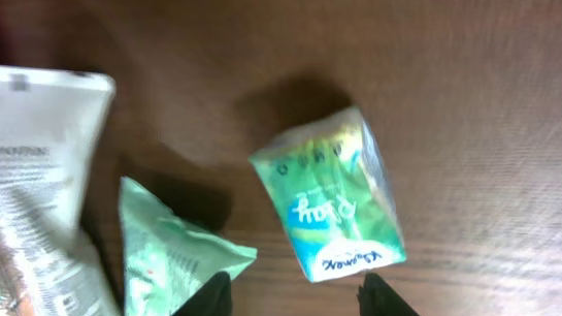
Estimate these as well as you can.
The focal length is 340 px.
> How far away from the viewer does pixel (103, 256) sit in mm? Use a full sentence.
Measured from the camera, pixel (103, 256) is 240 mm away.
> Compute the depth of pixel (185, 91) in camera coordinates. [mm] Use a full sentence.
Seen from the camera, pixel (185, 91) lies at a depth of 183 mm.
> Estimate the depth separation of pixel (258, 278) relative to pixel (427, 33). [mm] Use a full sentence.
Measured from the camera, pixel (258, 278) sits behind pixel (427, 33) by 68 mm.
